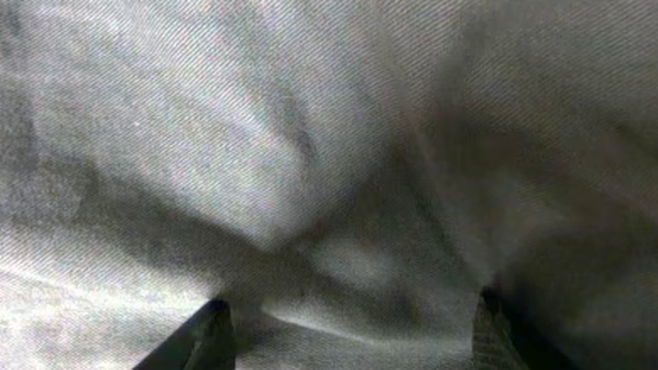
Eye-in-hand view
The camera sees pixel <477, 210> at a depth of 3.8 inches.
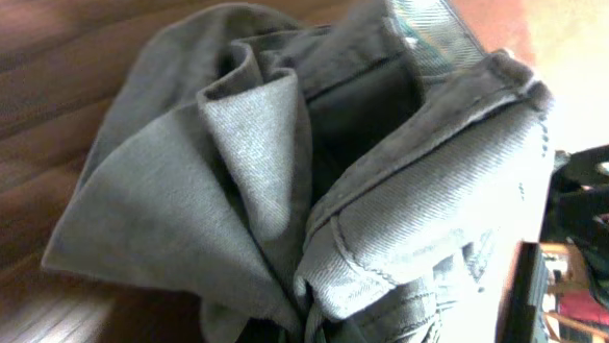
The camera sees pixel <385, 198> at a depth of 2.9 inches.
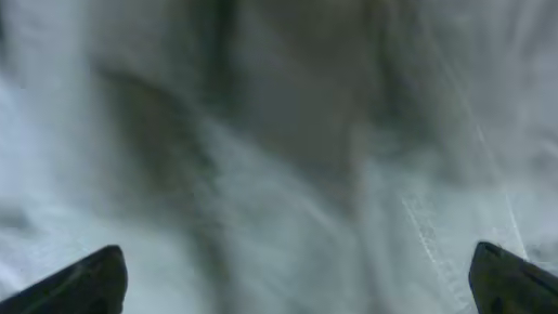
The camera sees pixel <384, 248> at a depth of 6.6 inches.
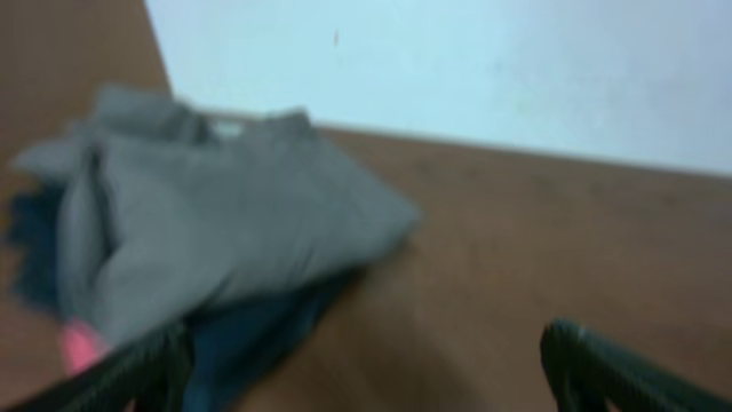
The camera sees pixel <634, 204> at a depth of 22.0 inches.
